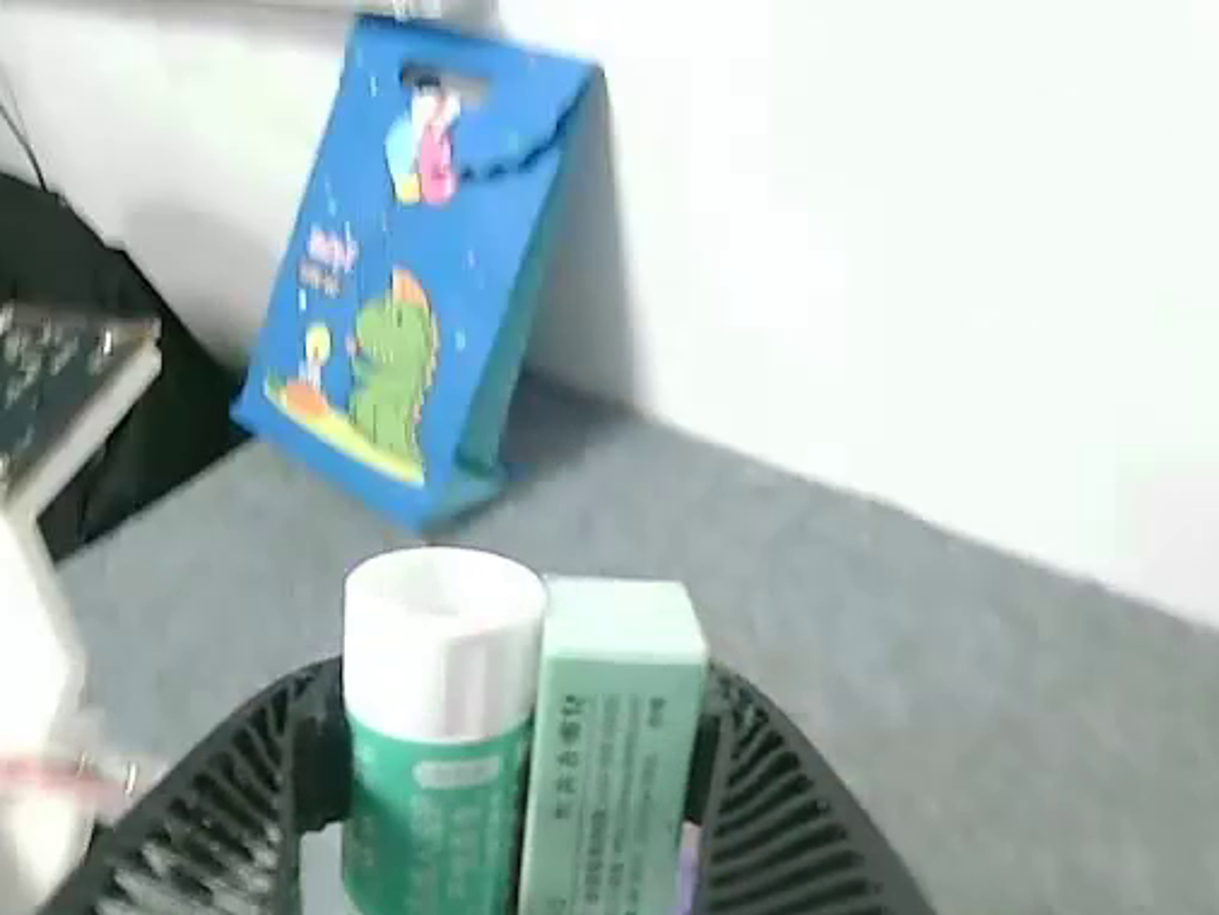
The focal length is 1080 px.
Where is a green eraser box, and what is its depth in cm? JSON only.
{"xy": [601, 807], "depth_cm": 12.2}
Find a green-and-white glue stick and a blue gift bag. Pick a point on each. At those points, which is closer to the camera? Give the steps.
Green-and-white glue stick: at (432, 831), depth ~ 11.8 cm
Blue gift bag: at (417, 266), depth ~ 62.2 cm
Comparison: 11.8 < 62.2
Closer: green-and-white glue stick
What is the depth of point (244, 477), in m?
0.700
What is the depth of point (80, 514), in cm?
82.1
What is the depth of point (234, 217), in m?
0.961
